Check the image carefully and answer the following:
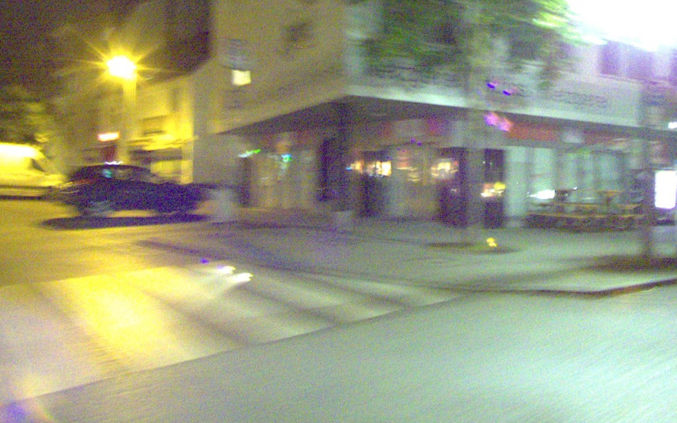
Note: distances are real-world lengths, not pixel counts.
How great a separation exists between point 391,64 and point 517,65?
2896 millimetres

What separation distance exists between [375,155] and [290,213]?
140 inches

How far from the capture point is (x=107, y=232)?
42.6 ft

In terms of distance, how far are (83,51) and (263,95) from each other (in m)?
26.3

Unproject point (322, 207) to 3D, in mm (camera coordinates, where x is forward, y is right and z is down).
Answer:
(19296, -539, -149)

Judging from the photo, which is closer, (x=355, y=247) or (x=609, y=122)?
(x=355, y=247)

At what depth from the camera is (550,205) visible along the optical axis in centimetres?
1605

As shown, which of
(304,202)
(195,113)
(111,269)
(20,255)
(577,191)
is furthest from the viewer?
(195,113)

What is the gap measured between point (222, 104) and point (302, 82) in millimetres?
7453

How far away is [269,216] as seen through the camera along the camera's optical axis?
17.3 meters

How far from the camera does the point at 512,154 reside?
16.3 metres

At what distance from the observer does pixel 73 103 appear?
38.3 metres

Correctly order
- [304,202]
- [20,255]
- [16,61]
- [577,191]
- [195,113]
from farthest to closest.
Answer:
1. [16,61]
2. [195,113]
3. [304,202]
4. [577,191]
5. [20,255]

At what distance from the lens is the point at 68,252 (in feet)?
32.7

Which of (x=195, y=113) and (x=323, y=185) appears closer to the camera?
(x=323, y=185)

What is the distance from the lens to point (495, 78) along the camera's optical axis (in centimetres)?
1436

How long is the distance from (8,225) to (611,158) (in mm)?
18687

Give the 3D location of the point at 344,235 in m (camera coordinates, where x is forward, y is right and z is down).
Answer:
(12.23, 0.14, 0.51)

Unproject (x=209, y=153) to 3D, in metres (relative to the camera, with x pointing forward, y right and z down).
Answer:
(26.99, -6.32, -2.74)

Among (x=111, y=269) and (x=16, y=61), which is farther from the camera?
(x=16, y=61)

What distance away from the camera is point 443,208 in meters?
15.3

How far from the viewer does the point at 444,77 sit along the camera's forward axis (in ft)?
44.7

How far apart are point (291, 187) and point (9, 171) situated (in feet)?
47.5
